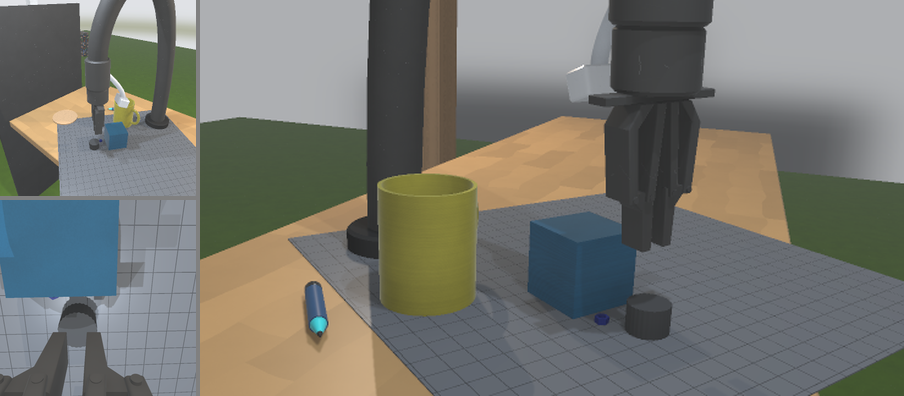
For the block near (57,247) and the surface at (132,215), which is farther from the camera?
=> surface at (132,215)
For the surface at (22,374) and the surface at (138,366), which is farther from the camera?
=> surface at (138,366)
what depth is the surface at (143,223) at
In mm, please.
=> 151
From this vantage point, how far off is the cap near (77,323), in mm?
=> 152
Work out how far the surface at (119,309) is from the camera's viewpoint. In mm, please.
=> 174
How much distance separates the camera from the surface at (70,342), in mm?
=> 157
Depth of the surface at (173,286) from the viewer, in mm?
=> 170
